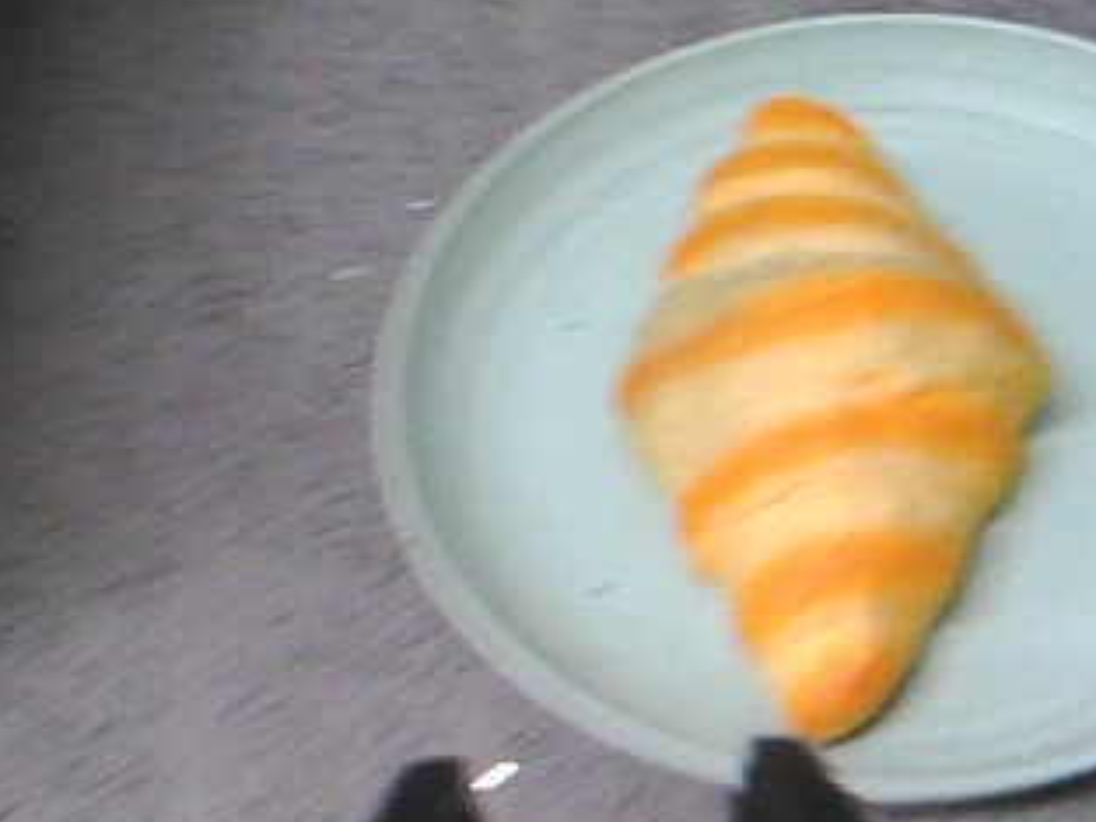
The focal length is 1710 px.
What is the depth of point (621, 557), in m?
0.34
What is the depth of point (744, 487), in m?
0.32
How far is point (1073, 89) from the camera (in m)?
0.39
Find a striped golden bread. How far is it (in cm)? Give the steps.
Location: (831, 386)
Opposite edges: (644, 329), (990, 513)
Size in pixels = sqrt((990 - 644)^2 + (513 - 329)^2) = 392 px
Actual size ≈ 7.6 cm
Depth = focal length * actual size / size in pixels = 1710 * 7.6 / 392 = 33.2 cm
